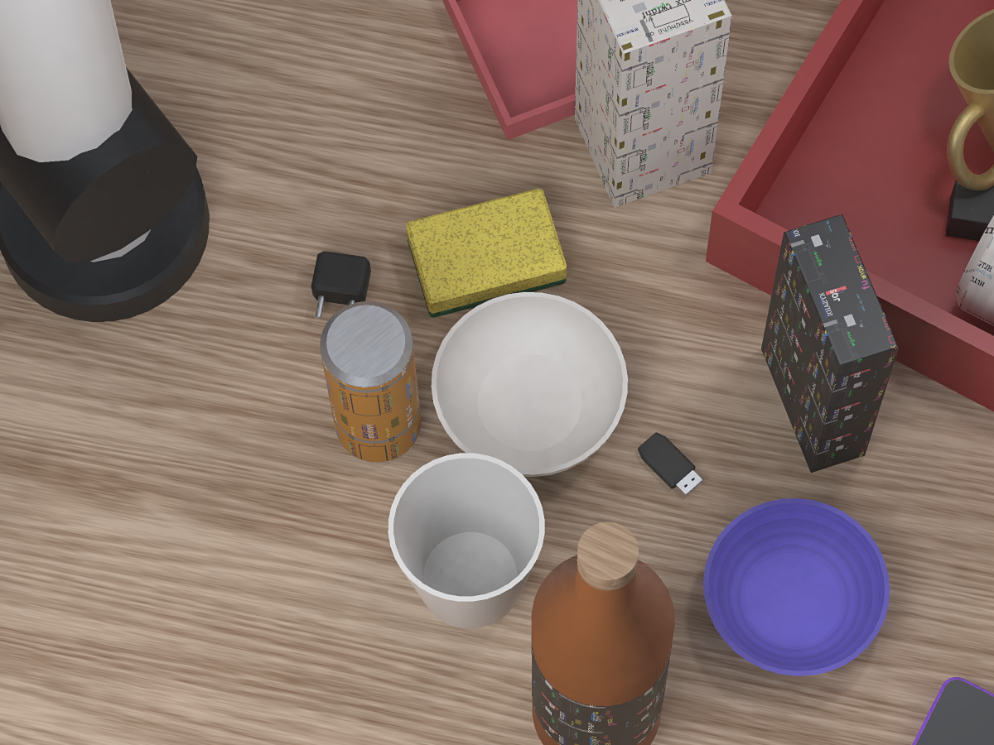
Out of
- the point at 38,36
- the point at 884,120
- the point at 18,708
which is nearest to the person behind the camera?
the point at 38,36

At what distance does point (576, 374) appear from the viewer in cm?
172.7

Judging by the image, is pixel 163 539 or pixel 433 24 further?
pixel 433 24

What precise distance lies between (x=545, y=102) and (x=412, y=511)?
1.040 feet

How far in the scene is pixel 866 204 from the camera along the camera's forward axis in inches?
69.64

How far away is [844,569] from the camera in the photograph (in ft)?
5.49

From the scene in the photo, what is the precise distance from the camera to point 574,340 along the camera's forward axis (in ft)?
5.66

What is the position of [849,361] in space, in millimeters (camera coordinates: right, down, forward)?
(194, -6, 1544)

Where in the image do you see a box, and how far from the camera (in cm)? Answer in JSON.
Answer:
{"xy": [649, 90], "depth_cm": 163.9}

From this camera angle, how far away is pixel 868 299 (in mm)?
1558

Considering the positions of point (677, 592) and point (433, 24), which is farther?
point (433, 24)

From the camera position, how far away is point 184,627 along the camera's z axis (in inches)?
65.95

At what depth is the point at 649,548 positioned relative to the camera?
5.543 feet

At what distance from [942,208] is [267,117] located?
0.43 meters

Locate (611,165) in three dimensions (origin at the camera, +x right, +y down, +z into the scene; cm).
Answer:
(7.1, -12.8, 173.1)

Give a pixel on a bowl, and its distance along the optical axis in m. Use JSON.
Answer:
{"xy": [530, 382], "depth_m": 1.726}

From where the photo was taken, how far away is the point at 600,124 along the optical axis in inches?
67.67

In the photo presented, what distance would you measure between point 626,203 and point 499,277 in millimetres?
104

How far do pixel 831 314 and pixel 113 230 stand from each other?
0.43m
